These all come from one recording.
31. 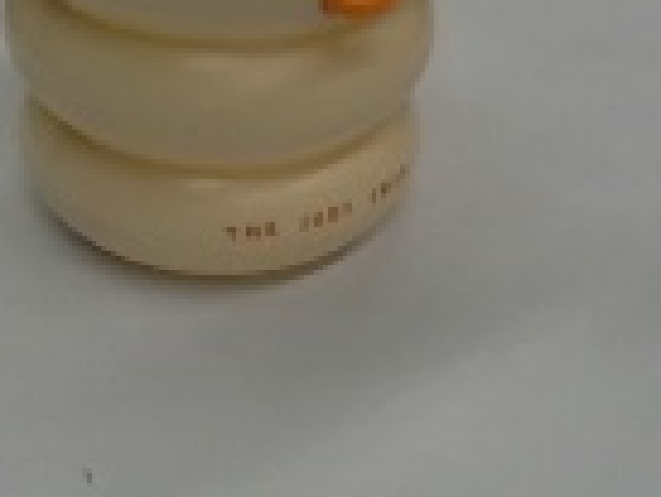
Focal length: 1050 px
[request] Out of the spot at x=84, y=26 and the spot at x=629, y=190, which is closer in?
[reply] the spot at x=84, y=26
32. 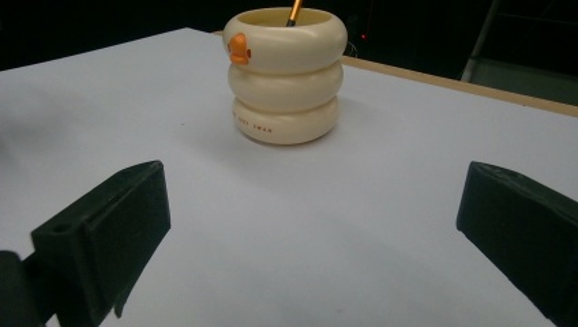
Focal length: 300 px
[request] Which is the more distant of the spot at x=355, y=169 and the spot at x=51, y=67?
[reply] the spot at x=51, y=67
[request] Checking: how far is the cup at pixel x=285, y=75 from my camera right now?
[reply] 22.6 cm
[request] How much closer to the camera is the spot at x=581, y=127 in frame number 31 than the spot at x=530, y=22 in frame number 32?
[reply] 93.1 cm
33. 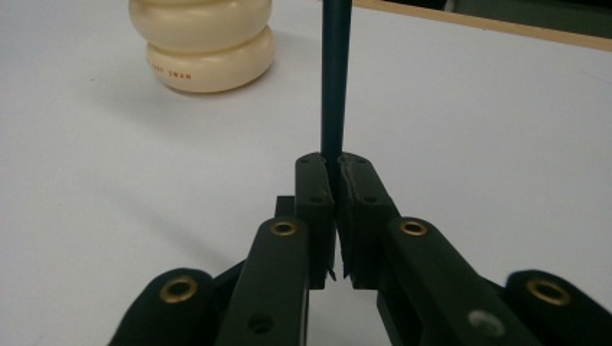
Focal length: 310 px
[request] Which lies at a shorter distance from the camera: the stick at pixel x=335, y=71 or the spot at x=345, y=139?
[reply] the stick at pixel x=335, y=71
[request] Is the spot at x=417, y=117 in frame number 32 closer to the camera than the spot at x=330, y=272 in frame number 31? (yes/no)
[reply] no
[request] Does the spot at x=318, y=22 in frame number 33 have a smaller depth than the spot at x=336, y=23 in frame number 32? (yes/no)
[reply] no
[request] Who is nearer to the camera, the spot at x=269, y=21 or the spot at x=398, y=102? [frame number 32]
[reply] the spot at x=269, y=21
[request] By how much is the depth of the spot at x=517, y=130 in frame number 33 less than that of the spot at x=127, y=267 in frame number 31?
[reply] 5.3 cm
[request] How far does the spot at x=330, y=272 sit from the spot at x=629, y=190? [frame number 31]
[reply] 9.5 cm
